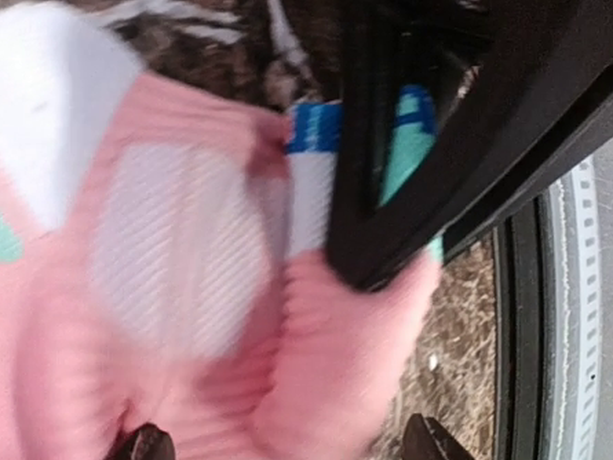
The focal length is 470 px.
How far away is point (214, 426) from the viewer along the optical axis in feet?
0.320

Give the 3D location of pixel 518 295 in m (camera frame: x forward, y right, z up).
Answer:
(0.193, 0.093, -0.030)

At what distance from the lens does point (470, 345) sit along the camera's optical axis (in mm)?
171

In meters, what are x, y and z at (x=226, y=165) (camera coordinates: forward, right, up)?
(0.098, -0.017, 0.013)

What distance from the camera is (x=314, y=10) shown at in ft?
0.436

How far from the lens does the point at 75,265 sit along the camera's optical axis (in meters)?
0.079

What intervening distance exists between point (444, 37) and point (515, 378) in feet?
0.512

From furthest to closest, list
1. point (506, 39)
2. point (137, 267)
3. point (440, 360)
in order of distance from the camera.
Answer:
1. point (440, 360)
2. point (137, 267)
3. point (506, 39)

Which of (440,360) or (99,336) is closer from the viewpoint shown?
(99,336)

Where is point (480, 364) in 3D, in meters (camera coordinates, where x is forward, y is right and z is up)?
(0.175, 0.069, -0.054)

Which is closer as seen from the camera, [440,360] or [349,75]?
[349,75]

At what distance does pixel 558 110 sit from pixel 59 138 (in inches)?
3.45

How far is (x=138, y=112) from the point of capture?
0.090 metres

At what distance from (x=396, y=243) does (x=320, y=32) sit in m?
0.077

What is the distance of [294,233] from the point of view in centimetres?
10.5

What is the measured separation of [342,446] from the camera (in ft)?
0.294

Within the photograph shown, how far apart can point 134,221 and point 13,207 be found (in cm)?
2.3

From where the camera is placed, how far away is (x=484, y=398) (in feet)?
0.578

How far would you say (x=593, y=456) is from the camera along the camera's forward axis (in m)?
0.255

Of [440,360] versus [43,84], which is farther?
[440,360]

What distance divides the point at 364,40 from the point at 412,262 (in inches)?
1.86

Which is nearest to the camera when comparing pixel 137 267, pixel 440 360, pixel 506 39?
pixel 506 39

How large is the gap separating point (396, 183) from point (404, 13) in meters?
0.038
